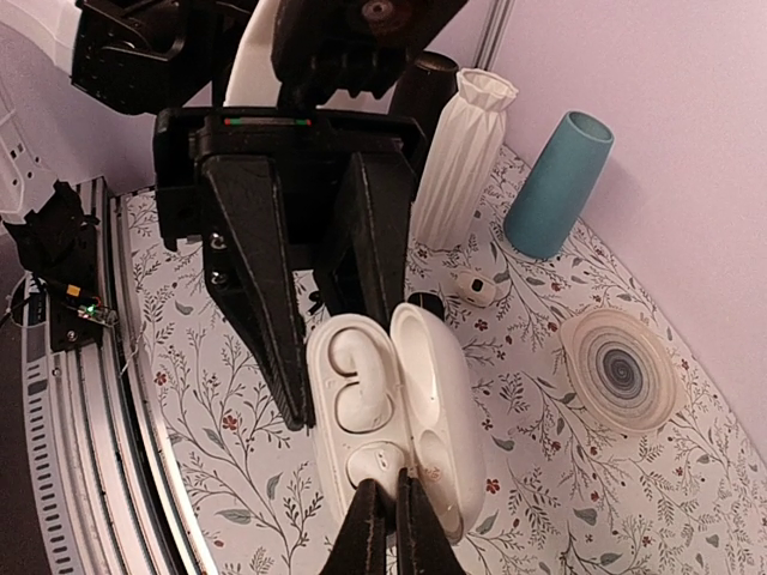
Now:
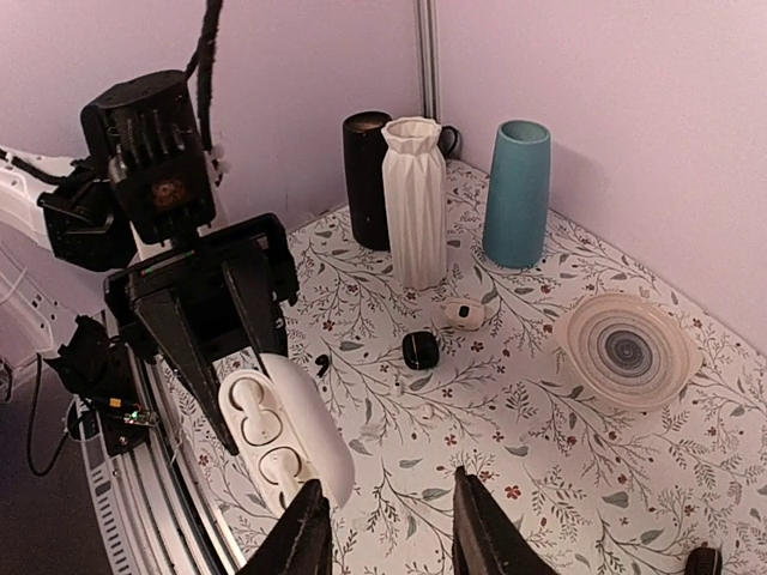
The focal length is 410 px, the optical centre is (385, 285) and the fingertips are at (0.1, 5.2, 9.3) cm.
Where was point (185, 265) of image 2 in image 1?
[294, 134]
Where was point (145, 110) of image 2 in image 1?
out of view
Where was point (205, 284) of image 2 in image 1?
[310, 171]
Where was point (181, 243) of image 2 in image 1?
[300, 104]
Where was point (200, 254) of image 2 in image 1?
[320, 129]
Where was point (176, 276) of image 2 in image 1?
[279, 144]
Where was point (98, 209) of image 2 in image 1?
[163, 29]
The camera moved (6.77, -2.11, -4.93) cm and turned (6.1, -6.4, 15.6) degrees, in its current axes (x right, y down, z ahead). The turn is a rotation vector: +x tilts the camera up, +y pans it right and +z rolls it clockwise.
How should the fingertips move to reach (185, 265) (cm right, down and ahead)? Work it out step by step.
Same point in image 1: (294, 134)
Lens distortion: too large to triangulate
Depth ≈ 18.0 cm
Right of the camera ≈ -9.6 cm
Down from the camera ≈ -0.9 cm
Offset = (right, down, depth) - fingertips = (-9.6, -0.9, 18.0) - (0.1, 5.2, 9.3) = (-9.7, -6.1, 8.7) cm
Between the fingers? no
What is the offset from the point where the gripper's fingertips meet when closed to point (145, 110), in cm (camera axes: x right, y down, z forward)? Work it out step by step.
Same point in image 1: out of view, so can't triangulate
Depth ≈ 18.3 cm
Right of the camera ≈ -13.1 cm
Down from the camera ≈ -9.5 cm
Offset = (right, down, depth) - fingertips = (-13.1, -9.5, 18.3) - (0.1, 5.2, 9.3) = (-13.2, -14.7, 9.0) cm
Between the fingers? no
